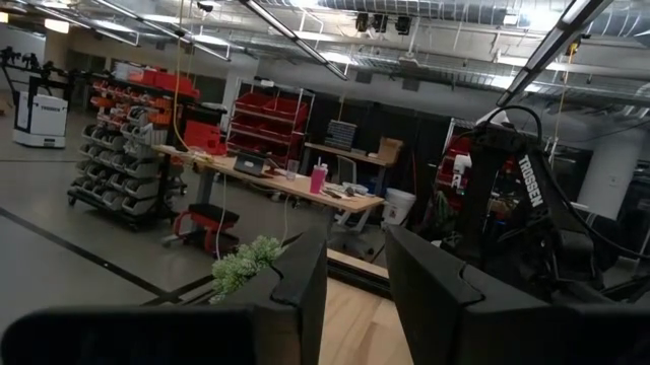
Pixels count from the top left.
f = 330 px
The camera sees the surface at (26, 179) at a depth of 3.51 m.
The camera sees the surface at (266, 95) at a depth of 4.93 m.
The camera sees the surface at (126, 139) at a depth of 3.01 m.
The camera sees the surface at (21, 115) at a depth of 4.38 m.
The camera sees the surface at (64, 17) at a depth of 4.92 m.
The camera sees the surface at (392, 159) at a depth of 4.22 m.
